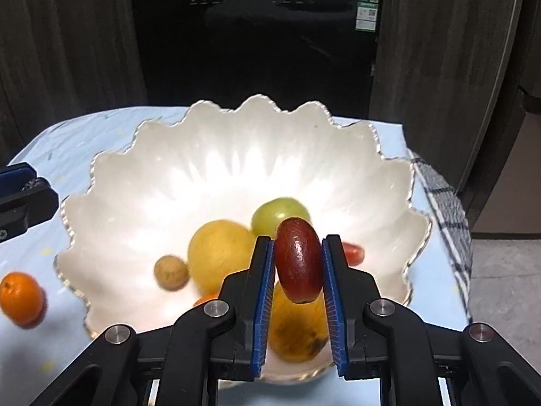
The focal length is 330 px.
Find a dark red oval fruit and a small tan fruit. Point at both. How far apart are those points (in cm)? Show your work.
Dark red oval fruit: pixel (299, 260), depth: about 11.1 cm
Small tan fruit: pixel (171, 272), depth: about 22.4 cm
Gap in the image plane: about 10.8 cm
Depth gap = 22.4 - 11.1 = 11.3 cm
Straight-line distance = sqrt(gap in the image plane^2 + depth gap^2) = sqrt(10.8^2 + 11.3^2) = 15.6 cm
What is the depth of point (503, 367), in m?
0.052
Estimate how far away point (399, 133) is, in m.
0.404
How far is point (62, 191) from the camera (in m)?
0.315
